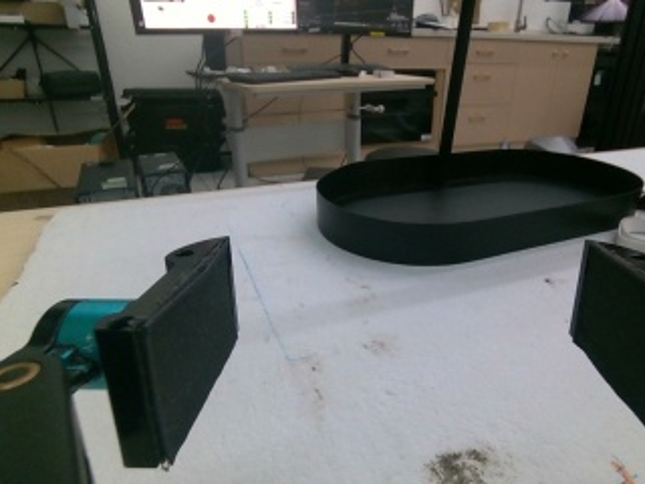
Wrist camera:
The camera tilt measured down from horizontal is 25 deg.
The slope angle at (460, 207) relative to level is 1 deg.
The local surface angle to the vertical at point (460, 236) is 3 deg.
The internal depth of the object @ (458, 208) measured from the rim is 3.1 centimetres.
